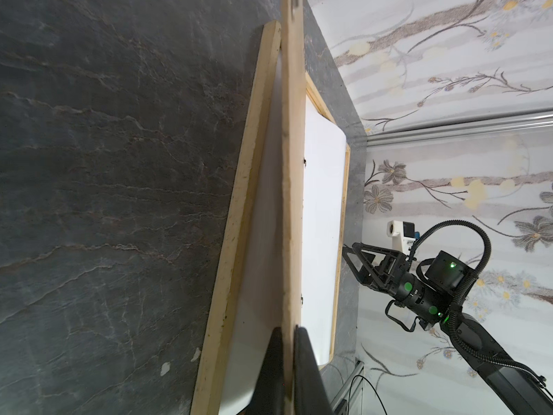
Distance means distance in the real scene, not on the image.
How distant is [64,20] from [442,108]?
2.771ft

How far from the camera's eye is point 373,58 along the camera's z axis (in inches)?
21.13

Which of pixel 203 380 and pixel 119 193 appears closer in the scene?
pixel 119 193

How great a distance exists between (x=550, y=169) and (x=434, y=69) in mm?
425

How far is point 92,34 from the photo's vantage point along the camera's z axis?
15.0 cm

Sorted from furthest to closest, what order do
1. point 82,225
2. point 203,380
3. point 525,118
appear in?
point 525,118
point 203,380
point 82,225

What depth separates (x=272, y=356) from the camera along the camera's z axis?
7.6cm

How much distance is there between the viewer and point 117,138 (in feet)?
0.528

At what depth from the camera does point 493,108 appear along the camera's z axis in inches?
24.81

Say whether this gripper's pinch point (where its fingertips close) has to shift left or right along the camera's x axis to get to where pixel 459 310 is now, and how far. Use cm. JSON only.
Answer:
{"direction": "right", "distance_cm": 31.9}

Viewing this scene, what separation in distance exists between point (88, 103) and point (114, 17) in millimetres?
59

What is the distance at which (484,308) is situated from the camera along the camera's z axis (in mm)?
615

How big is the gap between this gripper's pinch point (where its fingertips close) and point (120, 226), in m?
0.136

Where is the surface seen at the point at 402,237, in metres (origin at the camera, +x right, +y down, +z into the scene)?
(0.255, 0.055, 0.451)

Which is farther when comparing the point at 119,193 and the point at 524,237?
the point at 524,237

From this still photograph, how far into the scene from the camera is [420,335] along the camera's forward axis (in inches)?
27.00

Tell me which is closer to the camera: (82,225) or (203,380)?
(82,225)

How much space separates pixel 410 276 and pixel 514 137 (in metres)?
0.593

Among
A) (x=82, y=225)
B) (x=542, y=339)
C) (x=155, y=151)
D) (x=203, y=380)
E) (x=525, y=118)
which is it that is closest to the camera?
(x=82, y=225)

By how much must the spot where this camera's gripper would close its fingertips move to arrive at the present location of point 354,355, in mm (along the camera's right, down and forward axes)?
(230, 363, 589)

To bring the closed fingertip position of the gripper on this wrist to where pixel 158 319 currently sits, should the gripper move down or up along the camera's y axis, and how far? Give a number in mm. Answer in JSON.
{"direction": "down", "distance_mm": 31}

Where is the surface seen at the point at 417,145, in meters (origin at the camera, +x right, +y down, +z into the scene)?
(0.497, -0.205, 0.780)

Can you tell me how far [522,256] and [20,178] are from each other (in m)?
0.935

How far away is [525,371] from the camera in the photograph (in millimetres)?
331

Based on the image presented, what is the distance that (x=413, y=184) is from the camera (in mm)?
765

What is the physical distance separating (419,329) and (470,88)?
0.665 m

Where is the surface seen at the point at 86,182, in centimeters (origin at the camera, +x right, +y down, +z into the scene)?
(-11.5, -1.4, 14.9)
